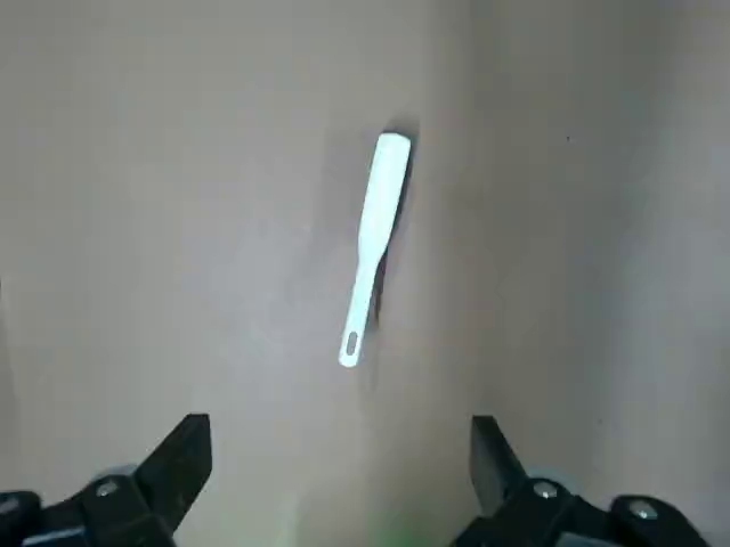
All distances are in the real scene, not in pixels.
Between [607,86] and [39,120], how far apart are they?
2.305ft

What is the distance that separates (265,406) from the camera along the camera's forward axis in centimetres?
62.2

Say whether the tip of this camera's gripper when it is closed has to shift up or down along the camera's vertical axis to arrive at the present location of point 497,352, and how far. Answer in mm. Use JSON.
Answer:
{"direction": "down", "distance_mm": 48}

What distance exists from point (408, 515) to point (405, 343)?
269 mm

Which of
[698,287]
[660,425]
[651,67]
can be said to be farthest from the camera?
[660,425]

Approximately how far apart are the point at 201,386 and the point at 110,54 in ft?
1.447

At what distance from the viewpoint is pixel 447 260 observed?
1.890ft

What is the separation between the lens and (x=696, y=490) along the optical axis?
63.6 cm

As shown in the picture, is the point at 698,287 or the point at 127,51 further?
the point at 698,287

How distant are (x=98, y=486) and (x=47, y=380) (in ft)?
2.176

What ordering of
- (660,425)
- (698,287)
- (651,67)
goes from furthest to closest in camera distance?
(660,425)
(698,287)
(651,67)

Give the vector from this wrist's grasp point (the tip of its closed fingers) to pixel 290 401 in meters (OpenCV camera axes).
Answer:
(-0.099, 0.120, 0.464)

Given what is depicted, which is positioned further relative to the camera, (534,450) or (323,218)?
(534,450)

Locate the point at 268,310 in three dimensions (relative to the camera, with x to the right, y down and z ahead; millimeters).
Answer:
(-132, 41, 594)

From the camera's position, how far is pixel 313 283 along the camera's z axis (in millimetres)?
586

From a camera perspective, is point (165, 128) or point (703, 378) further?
point (703, 378)

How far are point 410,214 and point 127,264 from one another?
38.0cm

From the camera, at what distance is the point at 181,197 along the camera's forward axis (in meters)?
0.567

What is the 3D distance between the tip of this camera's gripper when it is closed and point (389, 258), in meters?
0.430

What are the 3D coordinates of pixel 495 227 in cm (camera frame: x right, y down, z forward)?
(16.5, -6.7, 56.6)

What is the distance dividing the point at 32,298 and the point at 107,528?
0.663 metres

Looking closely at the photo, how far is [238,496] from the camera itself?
65.1 centimetres

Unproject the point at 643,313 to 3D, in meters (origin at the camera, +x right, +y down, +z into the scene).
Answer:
(0.369, 0.046, 0.585)

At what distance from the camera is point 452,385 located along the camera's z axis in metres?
0.611

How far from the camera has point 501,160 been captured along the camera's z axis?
549 mm

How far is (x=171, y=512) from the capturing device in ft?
0.372

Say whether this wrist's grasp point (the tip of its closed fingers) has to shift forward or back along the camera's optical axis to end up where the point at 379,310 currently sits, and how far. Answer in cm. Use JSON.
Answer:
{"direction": "forward", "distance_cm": 43.5}
